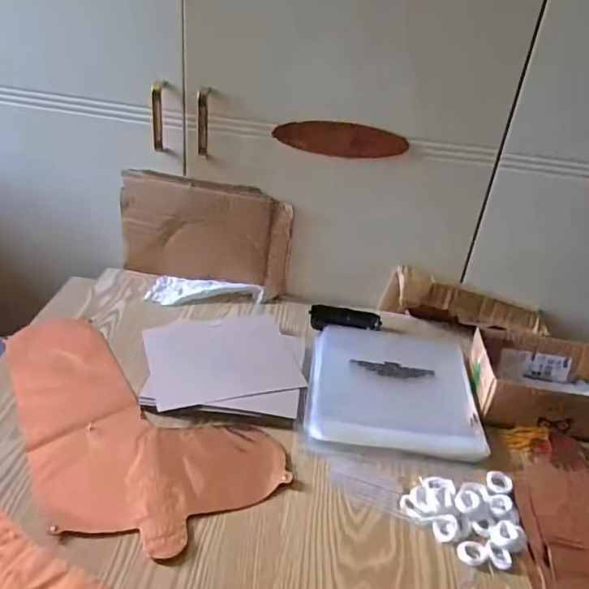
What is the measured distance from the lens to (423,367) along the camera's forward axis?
2.457ft

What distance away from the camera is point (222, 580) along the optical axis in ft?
1.612

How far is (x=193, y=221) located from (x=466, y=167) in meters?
0.439

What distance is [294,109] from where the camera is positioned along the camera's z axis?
2.560 ft

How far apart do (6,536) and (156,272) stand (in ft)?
1.717

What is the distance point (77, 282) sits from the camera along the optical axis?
903 mm

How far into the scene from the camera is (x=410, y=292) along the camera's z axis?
0.854 metres

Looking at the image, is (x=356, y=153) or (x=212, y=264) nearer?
(x=356, y=153)

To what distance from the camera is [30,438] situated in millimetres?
604

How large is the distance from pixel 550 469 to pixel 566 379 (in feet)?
0.627

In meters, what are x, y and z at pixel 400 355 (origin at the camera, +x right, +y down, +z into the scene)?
(0.153, 0.089, 0.767)

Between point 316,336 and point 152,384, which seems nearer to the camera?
point 152,384

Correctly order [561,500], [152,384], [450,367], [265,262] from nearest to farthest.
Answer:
[561,500], [152,384], [450,367], [265,262]

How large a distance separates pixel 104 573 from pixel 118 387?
260mm

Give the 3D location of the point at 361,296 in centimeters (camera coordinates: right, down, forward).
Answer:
(11.6, 0.4, 91.7)

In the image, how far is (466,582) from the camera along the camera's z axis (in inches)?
20.11

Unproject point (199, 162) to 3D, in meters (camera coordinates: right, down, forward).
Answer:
(-0.148, -0.204, 0.821)

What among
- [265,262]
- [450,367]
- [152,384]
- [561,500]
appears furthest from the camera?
[265,262]

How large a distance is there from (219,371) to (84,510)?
0.241m

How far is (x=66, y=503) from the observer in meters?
0.536

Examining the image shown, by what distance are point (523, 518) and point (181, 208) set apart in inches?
25.69

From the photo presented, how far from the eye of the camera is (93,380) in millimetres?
701

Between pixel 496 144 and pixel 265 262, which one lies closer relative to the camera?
pixel 496 144
